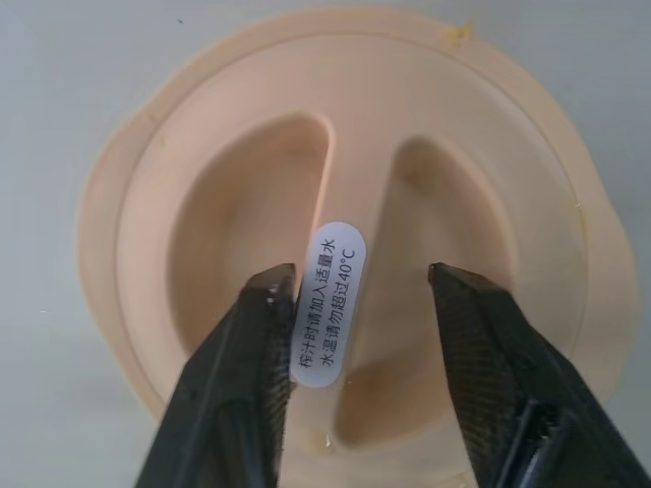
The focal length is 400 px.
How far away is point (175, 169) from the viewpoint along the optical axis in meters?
0.09

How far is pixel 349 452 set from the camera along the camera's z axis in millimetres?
97

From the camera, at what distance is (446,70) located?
92mm

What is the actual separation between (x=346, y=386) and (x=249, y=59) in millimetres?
85

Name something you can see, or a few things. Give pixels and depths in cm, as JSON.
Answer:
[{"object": "cream-coloured round lid", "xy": [488, 153], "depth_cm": 9.2}]

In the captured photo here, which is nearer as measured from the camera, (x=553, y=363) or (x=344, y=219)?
(x=553, y=363)

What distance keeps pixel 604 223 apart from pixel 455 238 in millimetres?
35

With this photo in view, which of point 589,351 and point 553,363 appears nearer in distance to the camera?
point 553,363

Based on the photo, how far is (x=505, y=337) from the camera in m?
0.07

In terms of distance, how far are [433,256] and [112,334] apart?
0.09 m

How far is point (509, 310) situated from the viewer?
77 millimetres

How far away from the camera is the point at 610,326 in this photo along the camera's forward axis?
0.10 metres

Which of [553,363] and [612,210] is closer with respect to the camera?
[553,363]

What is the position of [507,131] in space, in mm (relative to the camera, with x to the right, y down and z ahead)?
(43, -26, 92)

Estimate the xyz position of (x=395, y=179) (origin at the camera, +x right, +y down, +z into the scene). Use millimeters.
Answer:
(17, -15, 94)

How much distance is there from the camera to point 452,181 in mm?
96

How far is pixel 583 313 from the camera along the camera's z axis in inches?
3.73

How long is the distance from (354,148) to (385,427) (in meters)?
0.07
